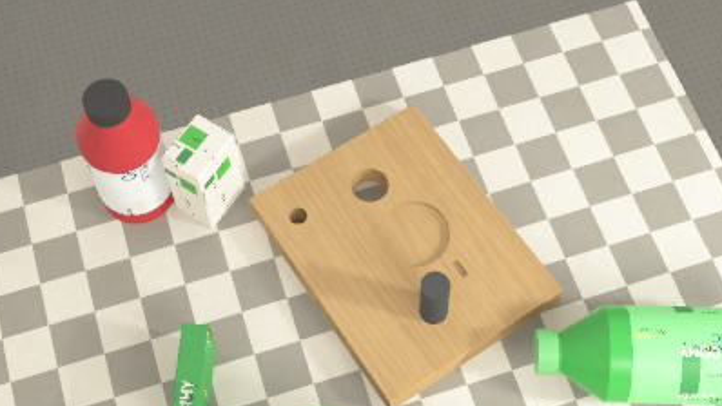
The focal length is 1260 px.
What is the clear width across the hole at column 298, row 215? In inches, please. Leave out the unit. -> 0.5
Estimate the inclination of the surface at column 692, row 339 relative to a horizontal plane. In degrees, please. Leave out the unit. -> 2
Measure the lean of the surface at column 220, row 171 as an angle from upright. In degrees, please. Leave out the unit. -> 0
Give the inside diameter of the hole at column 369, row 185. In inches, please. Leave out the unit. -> 1.1
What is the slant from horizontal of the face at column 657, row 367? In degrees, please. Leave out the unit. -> 35
